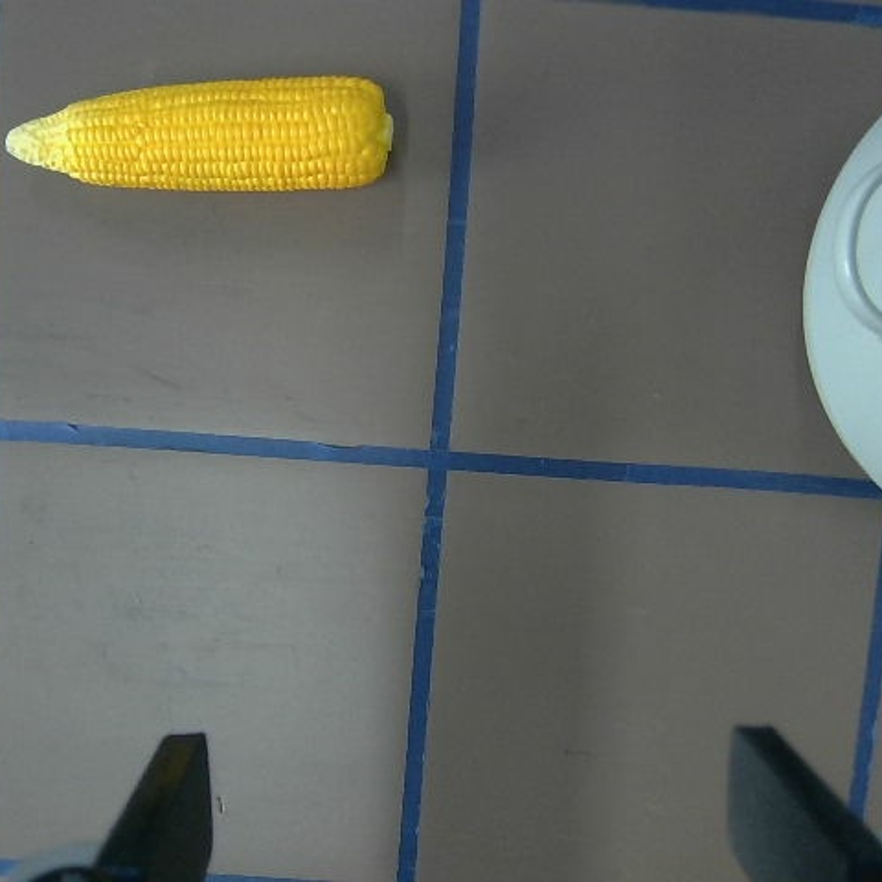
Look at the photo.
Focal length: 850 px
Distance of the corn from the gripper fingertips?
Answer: around 31.2 cm
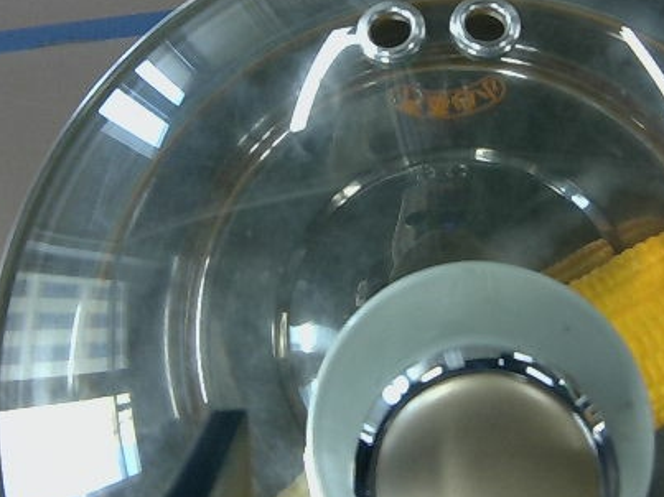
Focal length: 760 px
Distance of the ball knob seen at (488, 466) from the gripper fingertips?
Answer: around 3.7 cm
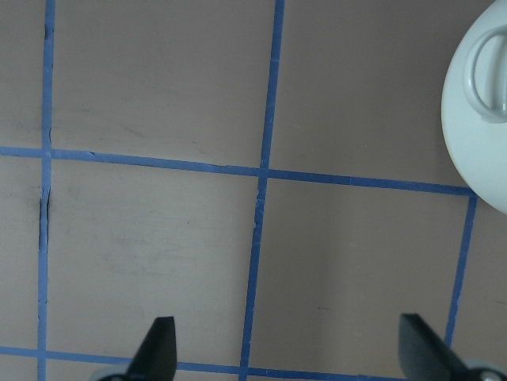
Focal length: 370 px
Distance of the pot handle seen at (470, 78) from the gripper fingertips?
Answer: around 24.0 cm
